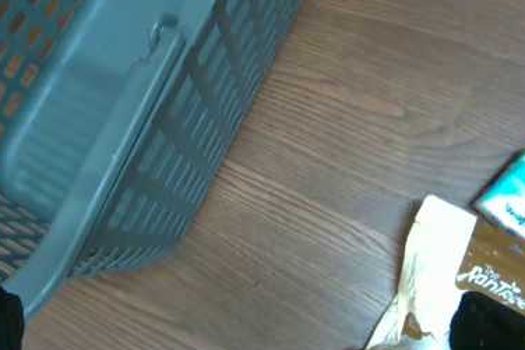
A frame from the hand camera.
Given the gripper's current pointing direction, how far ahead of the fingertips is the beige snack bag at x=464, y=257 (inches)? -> The beige snack bag at x=464, y=257: 8.4 in.
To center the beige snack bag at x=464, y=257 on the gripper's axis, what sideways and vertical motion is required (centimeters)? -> The gripper should go 18.5 cm to the right and 16.1 cm down.
